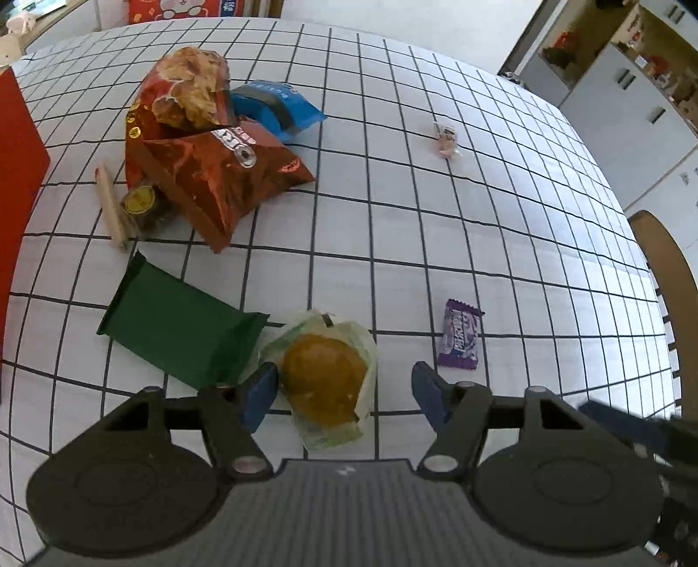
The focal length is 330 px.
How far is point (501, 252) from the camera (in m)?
0.236
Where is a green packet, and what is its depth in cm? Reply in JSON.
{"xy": [185, 331], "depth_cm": 15.2}
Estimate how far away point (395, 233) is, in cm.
21.7
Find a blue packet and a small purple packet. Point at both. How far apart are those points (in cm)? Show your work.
Blue packet: pixel (275, 105), depth ≈ 19.6 cm
Small purple packet: pixel (461, 317), depth ≈ 18.9 cm
Offset in the image plane ≈ 18.7 cm
Depth offset = 19.6 - 18.9 = 0.7 cm
Straight-line distance = √(offset in the image plane² + depth offset²) = √(18.7² + 0.7²) = 18.7 cm
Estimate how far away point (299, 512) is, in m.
0.046
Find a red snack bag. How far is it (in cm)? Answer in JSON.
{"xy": [217, 174], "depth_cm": 14.5}
